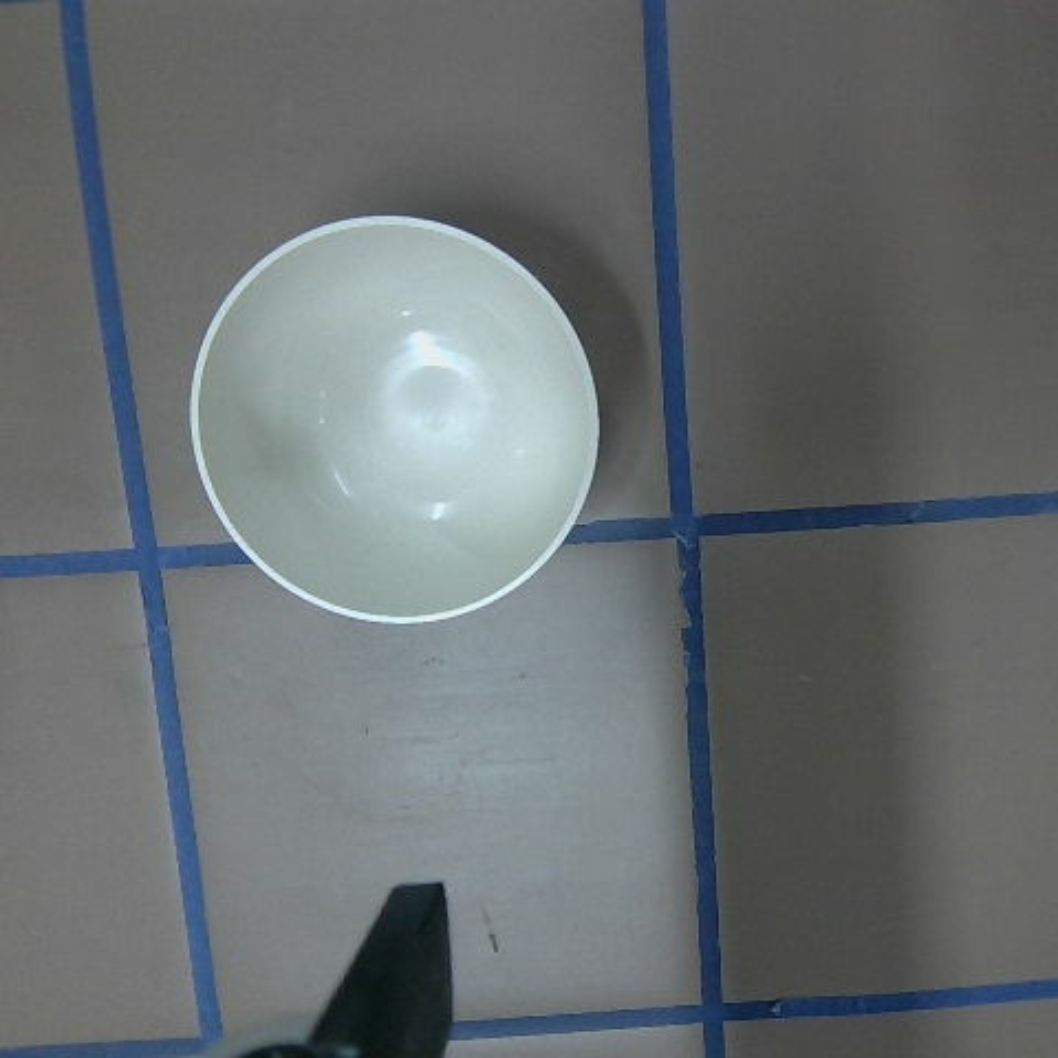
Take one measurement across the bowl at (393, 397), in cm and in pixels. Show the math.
Real size ~ 15.2 cm
Opposite edges: (371, 620), (416, 219)
Apparent size = sqrt((416 - 371)**2 + (620 - 219)**2) = 404 px
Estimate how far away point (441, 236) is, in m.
0.377
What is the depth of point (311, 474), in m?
0.448
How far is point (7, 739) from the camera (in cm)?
46.7
